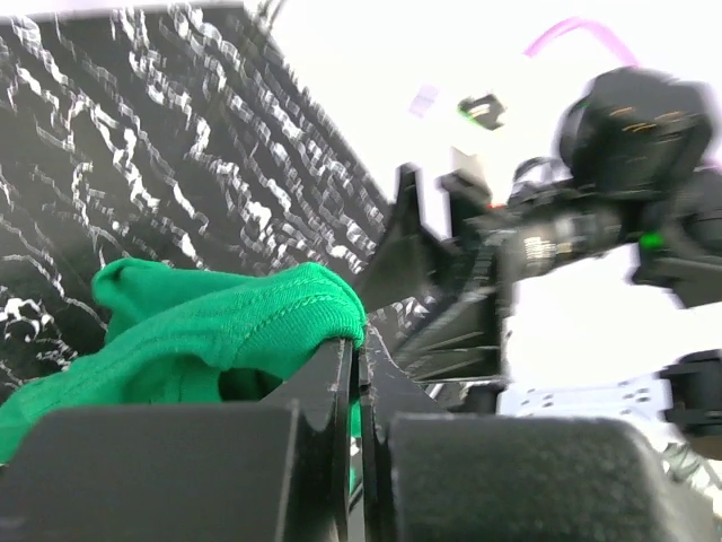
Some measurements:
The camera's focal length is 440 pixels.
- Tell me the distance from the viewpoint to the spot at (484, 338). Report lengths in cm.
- ~26 centimetres.
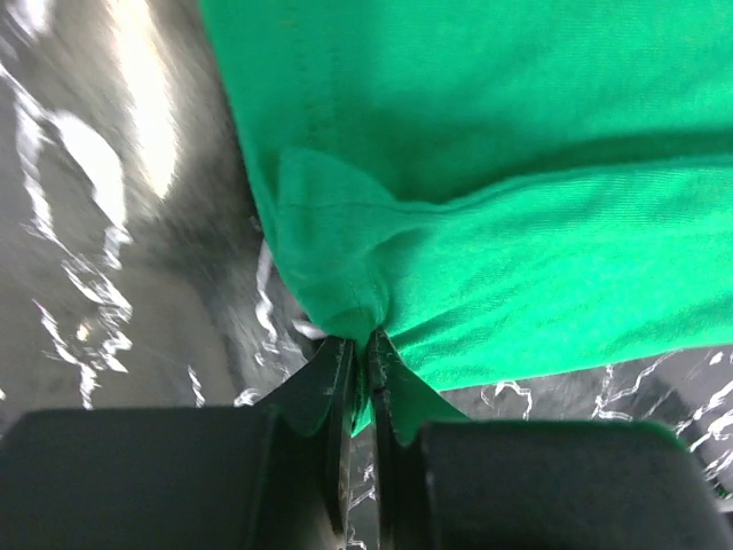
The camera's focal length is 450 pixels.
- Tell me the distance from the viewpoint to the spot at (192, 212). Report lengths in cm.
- ~11 centimetres.
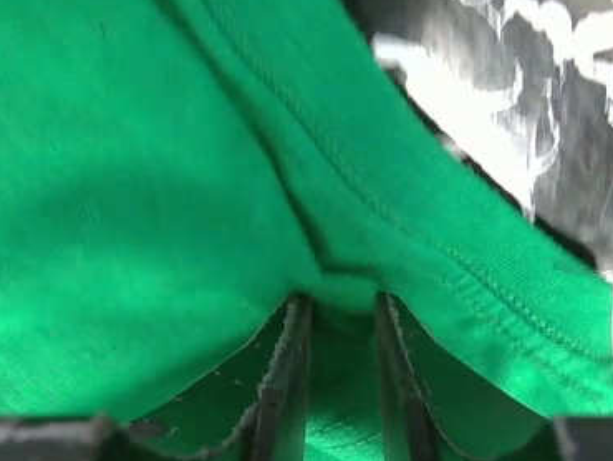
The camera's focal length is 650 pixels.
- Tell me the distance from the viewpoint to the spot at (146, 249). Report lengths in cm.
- ~13 centimetres.
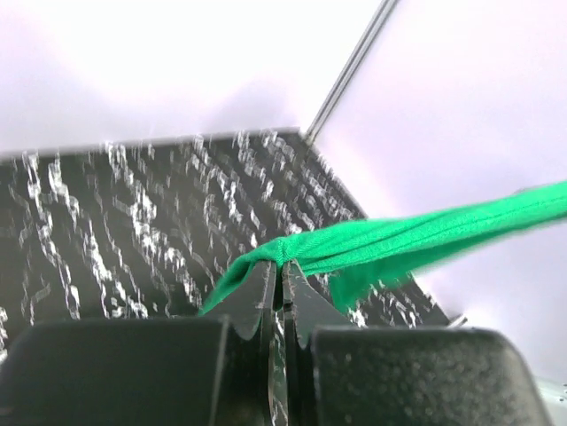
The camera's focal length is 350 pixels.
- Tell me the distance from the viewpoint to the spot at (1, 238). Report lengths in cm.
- ~60 centimetres.
